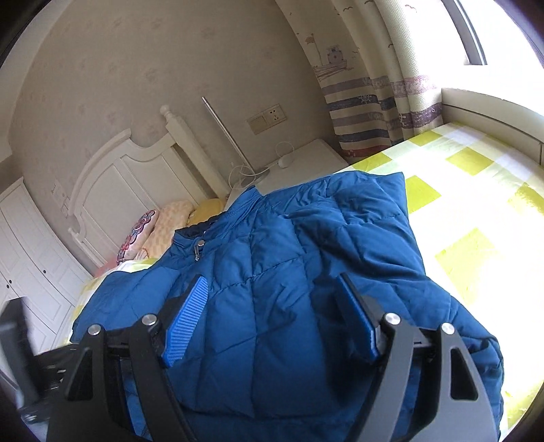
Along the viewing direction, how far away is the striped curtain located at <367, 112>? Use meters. The striped curtain located at <367, 112> sits about 0.56 m away.
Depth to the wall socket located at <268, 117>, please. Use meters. Estimated at 0.90 m.
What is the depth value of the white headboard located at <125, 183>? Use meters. Looks like 1.03 m.
